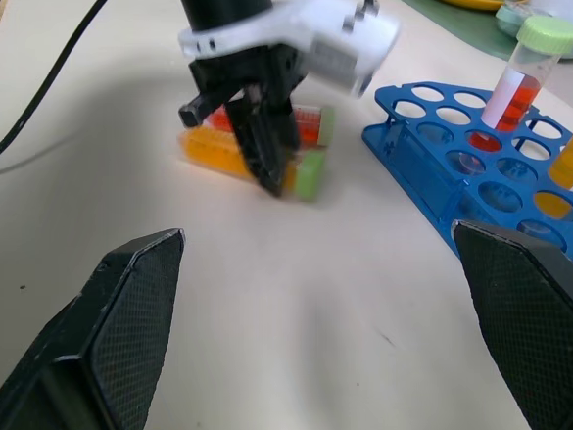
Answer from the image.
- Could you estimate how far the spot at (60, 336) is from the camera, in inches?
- 2.2 in.
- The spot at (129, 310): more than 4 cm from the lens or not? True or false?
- True.
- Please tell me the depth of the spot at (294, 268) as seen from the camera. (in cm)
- 23.4 cm.
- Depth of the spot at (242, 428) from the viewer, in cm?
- 17.0 cm.
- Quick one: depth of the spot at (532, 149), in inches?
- 12.2 in.
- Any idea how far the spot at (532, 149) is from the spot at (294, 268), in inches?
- 8.9 in.
